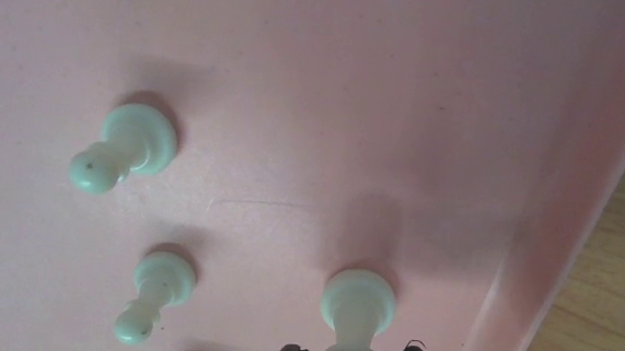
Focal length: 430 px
In the real world, how long is the white pawn at pixel x=139, y=141? Report lengths in cm. Just the number.
=> 2.2
If you stretched a string from the pink tray at pixel x=429, y=120 straight to the white pawn at pixel x=139, y=141, how long would it be? Report lengths in cm. Just the number.
=> 6.1
